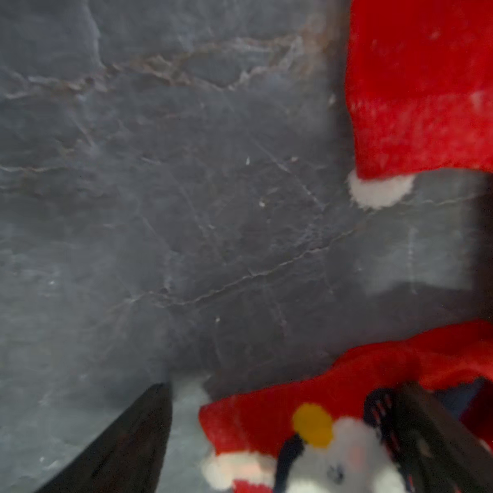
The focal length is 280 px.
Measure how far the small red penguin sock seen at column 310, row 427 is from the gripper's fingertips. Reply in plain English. Looks like 1.5 centimetres.
